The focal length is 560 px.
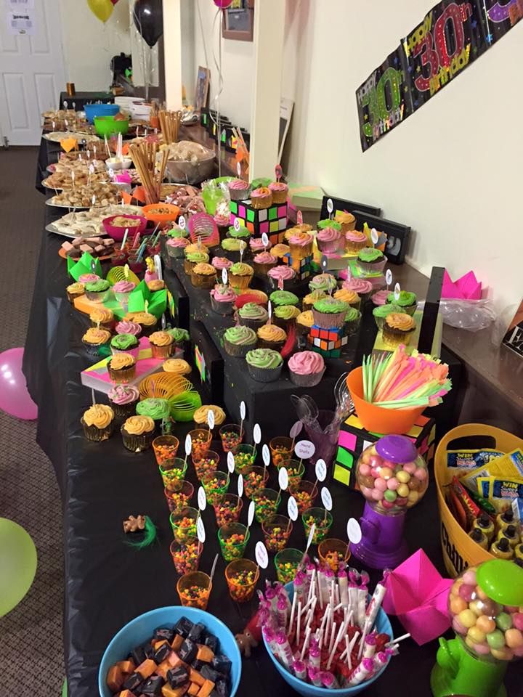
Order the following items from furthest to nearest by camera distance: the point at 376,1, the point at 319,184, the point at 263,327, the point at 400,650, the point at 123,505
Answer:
the point at 319,184
the point at 376,1
the point at 263,327
the point at 123,505
the point at 400,650

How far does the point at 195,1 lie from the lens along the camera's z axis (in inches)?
187

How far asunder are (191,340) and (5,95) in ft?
21.7

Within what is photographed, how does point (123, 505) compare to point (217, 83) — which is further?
point (217, 83)

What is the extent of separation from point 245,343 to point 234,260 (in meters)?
0.56

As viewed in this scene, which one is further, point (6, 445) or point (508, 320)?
point (6, 445)

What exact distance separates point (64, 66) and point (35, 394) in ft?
20.0

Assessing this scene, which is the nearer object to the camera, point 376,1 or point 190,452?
point 190,452

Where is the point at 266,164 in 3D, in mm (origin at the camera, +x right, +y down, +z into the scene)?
(22, -854, 2607)

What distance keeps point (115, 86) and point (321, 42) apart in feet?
13.9

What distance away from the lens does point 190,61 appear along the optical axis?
205 inches

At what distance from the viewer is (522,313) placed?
4.51ft

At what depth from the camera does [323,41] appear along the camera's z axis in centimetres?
247

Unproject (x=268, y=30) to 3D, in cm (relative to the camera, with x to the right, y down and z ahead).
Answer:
(3, -134, 236)

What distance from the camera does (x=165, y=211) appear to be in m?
2.56

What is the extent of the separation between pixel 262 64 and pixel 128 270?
113 cm

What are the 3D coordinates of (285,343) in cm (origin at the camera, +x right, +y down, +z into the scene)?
(6, -1, 138)

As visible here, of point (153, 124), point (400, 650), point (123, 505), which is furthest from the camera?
point (153, 124)

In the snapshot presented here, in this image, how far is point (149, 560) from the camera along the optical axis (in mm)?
1049

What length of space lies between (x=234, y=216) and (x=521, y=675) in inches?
60.7

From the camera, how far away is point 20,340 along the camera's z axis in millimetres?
3137

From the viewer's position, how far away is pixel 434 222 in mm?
1848

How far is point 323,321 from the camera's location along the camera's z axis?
4.40 feet
